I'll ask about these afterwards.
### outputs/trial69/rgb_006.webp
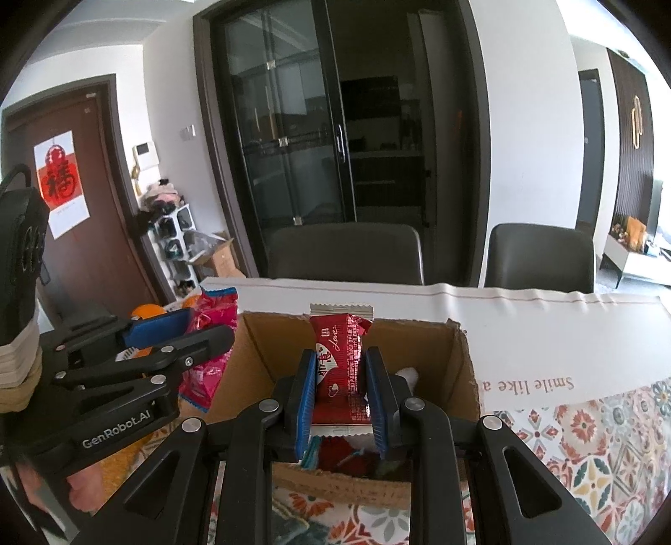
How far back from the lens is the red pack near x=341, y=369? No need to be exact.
11 cm
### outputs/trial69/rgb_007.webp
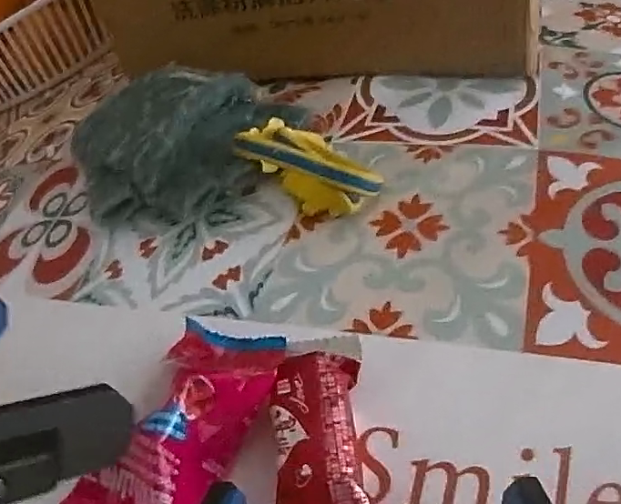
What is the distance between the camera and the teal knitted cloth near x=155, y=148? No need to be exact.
24 cm
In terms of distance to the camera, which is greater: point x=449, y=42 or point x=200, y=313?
point x=449, y=42
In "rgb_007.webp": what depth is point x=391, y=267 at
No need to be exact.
20 cm
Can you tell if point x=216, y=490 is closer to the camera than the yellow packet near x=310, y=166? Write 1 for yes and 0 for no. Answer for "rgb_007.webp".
1
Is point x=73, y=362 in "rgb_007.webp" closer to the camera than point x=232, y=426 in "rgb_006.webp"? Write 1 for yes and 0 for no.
0
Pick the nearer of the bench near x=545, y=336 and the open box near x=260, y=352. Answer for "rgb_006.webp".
the open box
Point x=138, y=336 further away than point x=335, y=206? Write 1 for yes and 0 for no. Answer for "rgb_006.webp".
0
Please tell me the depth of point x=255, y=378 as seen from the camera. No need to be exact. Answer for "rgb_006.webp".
30 cm
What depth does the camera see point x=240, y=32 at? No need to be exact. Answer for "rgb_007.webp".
28 cm
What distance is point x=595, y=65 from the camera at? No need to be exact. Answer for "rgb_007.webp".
26 cm
